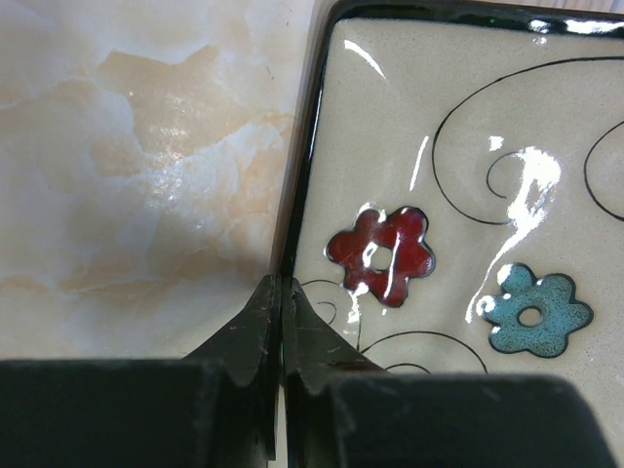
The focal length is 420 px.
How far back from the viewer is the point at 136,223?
4.42 inches

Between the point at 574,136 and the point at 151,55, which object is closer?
the point at 151,55

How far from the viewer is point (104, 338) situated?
117mm

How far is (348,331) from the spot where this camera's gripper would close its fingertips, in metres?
0.029

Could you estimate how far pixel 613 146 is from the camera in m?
0.133

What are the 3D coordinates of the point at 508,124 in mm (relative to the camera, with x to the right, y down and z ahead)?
(59, -33, 131)

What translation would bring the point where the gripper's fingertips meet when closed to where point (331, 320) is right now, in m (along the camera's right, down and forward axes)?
(0.019, 0.011, 0.002)

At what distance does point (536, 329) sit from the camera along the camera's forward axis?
0.480 feet

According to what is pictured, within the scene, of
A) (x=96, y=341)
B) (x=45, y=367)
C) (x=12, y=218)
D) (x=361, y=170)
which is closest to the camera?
(x=45, y=367)

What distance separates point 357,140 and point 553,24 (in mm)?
64

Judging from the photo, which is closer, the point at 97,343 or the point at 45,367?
the point at 45,367

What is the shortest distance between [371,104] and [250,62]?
41mm

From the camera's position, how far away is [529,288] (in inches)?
5.63

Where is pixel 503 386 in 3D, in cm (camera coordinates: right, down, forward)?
(1.5, 1.2, 3.4)

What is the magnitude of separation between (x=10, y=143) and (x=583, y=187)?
0.514 ft

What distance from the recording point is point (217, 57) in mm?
113

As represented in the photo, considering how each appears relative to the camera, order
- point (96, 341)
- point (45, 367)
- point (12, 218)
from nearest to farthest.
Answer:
point (45, 367) → point (12, 218) → point (96, 341)

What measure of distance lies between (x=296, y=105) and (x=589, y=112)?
8.7 cm

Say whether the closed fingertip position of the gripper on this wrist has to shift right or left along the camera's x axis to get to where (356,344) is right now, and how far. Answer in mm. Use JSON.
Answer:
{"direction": "right", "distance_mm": 27}

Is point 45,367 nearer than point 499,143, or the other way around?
point 45,367

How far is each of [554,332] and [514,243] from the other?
35 mm

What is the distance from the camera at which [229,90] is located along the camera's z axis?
0.118 m

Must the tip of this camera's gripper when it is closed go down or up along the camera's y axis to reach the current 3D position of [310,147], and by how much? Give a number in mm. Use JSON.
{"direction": "up", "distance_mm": 48}

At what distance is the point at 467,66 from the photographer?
0.428 feet

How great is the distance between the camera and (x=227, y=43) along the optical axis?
11.3 cm

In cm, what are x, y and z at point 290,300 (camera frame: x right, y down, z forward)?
(-0.6, 1.8, 11.6)

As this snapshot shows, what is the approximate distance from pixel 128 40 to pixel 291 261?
0.084 metres
